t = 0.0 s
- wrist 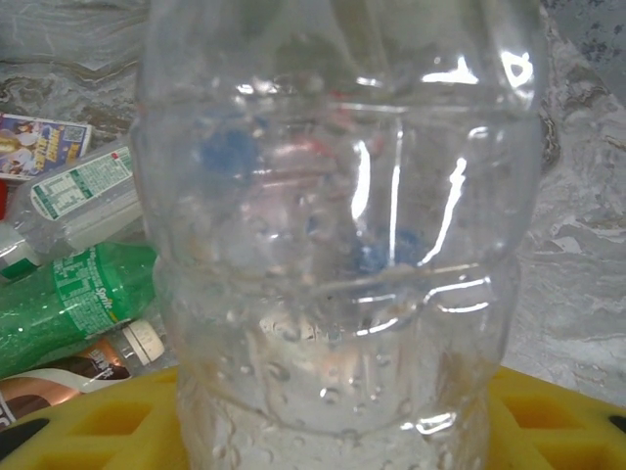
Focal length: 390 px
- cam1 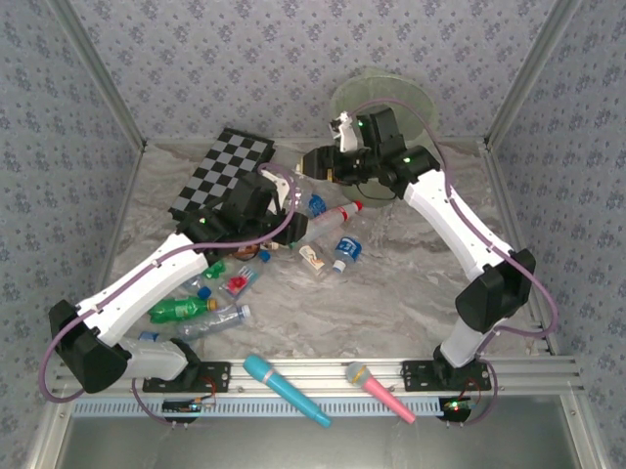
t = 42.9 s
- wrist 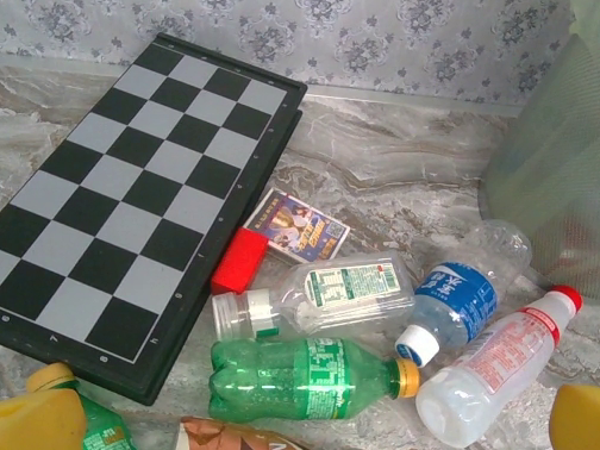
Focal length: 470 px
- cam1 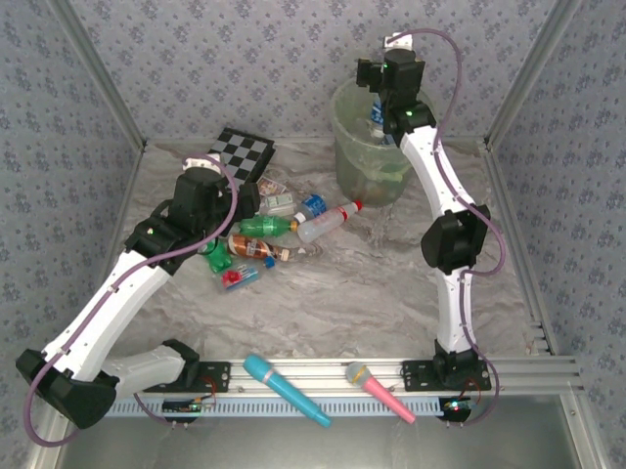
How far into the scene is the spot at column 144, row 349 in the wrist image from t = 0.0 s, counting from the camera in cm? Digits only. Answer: 27.5
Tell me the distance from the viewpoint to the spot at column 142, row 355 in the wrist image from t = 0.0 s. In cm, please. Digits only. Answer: 27.5
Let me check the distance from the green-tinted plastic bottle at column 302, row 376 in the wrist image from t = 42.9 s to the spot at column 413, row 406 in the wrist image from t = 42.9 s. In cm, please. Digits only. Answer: 12.0
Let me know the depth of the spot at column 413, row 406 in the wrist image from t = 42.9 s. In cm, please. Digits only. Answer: 38.9
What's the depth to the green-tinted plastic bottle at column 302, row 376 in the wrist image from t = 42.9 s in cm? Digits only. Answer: 32.9
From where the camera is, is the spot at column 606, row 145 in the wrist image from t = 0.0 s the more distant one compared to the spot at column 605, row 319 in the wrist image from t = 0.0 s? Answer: Yes.
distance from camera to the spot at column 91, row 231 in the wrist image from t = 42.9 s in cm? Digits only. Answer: 38.9
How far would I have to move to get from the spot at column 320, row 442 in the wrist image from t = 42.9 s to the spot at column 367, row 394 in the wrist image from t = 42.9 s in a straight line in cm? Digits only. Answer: 6.1
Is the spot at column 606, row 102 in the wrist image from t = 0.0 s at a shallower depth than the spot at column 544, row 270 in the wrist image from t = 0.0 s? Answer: No.
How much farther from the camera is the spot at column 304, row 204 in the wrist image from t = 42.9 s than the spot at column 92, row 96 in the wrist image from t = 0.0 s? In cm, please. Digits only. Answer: 9.5
